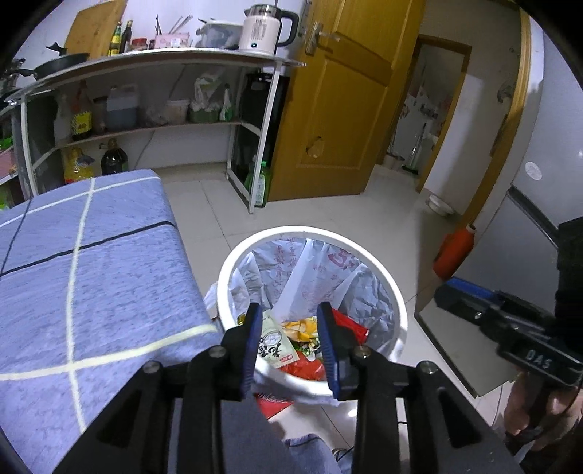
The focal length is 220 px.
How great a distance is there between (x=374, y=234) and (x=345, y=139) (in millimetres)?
573

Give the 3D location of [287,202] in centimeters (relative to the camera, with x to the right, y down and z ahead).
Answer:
(-0.5, -26.2, 122.7)

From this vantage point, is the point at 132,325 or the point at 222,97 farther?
the point at 222,97

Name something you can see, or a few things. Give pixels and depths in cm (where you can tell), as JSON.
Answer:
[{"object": "kettle", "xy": [263, 26]}, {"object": "pale green packet", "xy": [273, 343], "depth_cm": 27.9}, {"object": "white trash bin", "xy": [395, 291], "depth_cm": 28.6}, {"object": "yellow door", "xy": [338, 98], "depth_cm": 93.0}, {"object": "orange container", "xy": [455, 251], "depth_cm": 88.8}, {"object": "blue checked cloth", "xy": [91, 274]}]

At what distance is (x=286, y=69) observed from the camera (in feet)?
2.740

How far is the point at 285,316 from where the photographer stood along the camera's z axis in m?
0.377

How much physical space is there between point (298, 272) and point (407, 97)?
313.0 centimetres

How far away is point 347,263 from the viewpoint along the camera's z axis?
34.8 centimetres

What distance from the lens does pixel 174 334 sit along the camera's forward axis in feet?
0.523

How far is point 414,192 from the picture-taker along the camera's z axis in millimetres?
2086

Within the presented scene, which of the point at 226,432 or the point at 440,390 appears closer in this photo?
the point at 440,390

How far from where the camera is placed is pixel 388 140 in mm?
2408

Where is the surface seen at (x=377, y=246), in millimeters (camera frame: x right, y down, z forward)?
(461, -18, 1100)

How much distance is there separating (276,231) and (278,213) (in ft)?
2.678

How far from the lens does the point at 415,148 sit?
9.460 ft

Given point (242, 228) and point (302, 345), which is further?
point (242, 228)

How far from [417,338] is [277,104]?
4.104ft

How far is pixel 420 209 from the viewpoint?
67.75 inches
